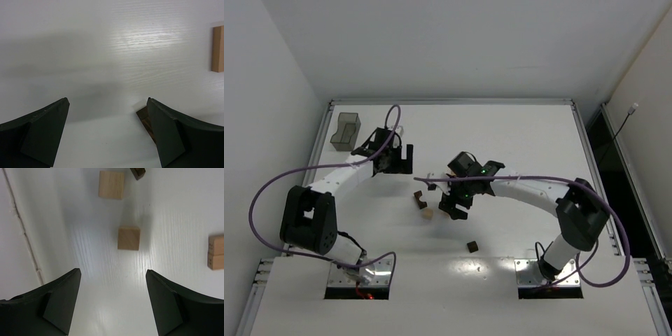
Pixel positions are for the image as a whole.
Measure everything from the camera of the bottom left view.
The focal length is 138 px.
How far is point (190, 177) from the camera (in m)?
0.183
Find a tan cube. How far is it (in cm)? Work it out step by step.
Position in the image: (128, 238)
Edge pixels: (128, 250), (129, 226)
Size in pixels = √((129 − 128)² + (250 − 226)²) = 24 px
Actual size ≈ 3.2 cm
Distance = focal length × actual size ÷ size in pixels = 138 × 3.2 ÷ 24 = 18.4 cm
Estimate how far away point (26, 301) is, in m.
0.066
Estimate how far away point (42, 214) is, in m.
0.214
